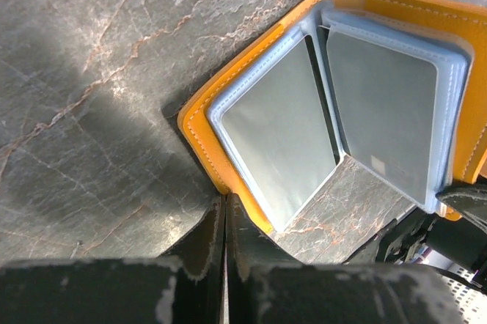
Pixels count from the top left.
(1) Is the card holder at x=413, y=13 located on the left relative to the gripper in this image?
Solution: no
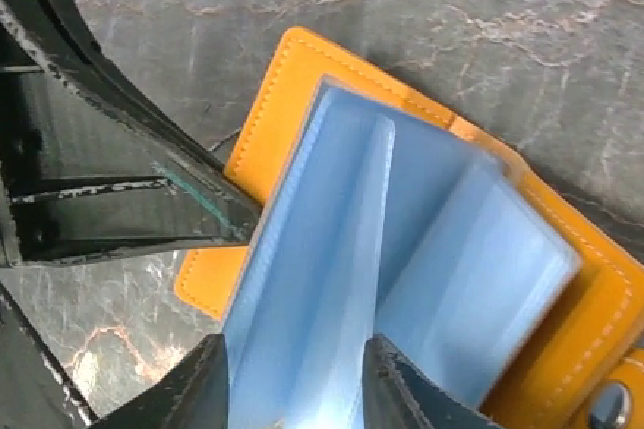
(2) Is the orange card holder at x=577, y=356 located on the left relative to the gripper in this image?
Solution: no
